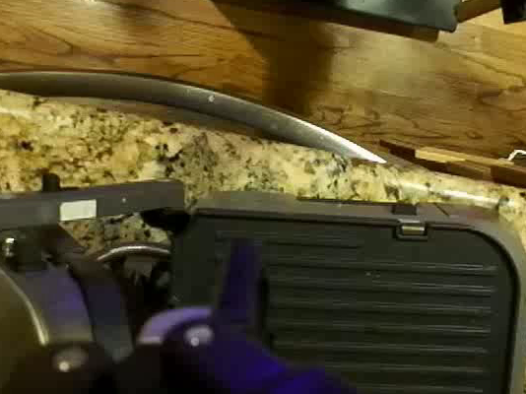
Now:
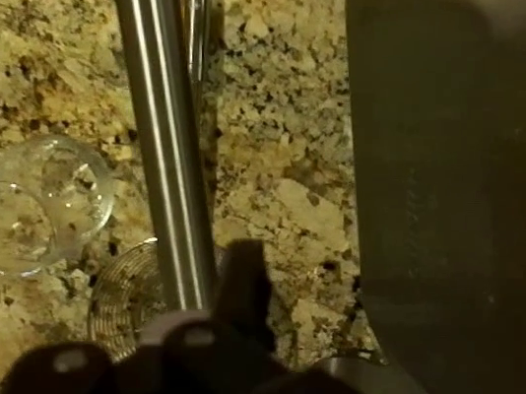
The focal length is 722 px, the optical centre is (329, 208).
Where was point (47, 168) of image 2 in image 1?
out of view
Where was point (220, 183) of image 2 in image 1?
out of view
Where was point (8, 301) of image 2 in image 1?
out of view
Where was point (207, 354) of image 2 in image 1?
on the gripper
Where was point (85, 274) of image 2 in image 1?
out of view
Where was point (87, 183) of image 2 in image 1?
out of view
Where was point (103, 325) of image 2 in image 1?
out of view
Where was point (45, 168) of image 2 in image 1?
out of view
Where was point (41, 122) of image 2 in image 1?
out of view
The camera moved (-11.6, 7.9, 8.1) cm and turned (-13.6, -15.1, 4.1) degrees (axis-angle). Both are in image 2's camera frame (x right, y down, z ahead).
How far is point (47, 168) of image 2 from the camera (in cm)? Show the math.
Same point in image 1: out of view, so can't triangulate
Depth ≈ 56.3 cm
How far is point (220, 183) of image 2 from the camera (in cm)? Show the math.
Same point in image 1: out of view, so can't triangulate
Depth ≈ 55.8 cm
